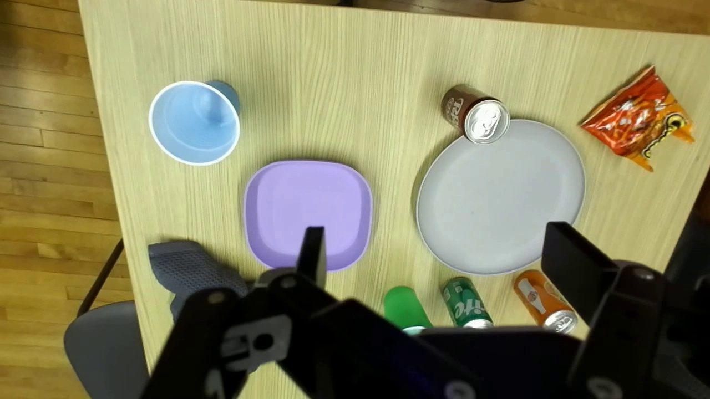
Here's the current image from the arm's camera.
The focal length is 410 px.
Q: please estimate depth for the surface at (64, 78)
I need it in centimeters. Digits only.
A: 123.8
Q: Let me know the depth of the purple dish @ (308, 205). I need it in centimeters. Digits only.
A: 60.8
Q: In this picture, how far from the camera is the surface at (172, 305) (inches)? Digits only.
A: 25.0
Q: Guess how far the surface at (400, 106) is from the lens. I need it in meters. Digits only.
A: 0.558
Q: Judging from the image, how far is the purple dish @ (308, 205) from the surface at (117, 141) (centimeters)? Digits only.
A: 27.4
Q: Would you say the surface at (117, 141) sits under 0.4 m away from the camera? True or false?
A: False.
